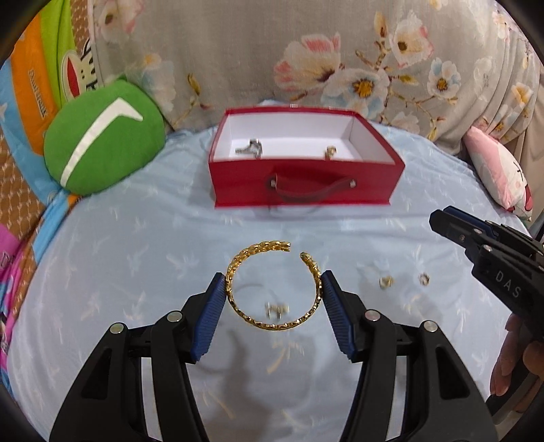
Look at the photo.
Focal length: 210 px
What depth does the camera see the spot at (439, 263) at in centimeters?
I'd say 25.5 cm.
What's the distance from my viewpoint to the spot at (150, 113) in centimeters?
44.5 cm from the camera.
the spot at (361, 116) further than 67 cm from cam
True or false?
false
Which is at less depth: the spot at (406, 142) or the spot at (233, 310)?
The spot at (233, 310), it seems.
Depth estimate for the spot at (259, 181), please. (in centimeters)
Maybe 31.4 cm.
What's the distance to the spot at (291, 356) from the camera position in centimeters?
Roughly 18.1 cm.
